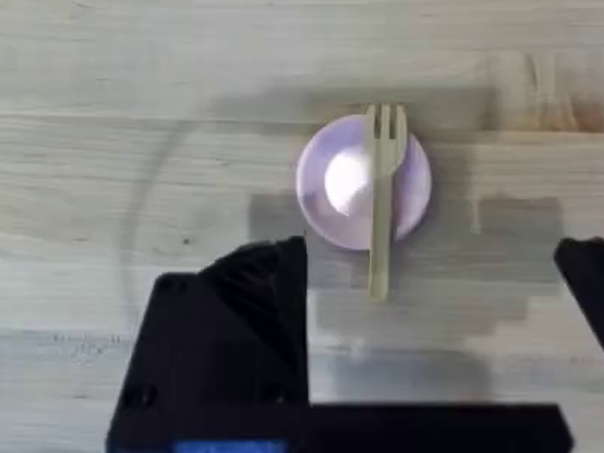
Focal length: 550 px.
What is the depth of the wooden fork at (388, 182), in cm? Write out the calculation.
True size ≈ 11.4 cm
Opposite edges: (388, 103), (388, 293)
Size in pixels = 293 - 103 = 190 px
Distance = focal length * true size / size in pixels = 550 * 11.4 / 190 = 33.0 cm
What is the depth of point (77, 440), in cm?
36.1
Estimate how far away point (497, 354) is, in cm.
34.2
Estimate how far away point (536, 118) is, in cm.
32.6
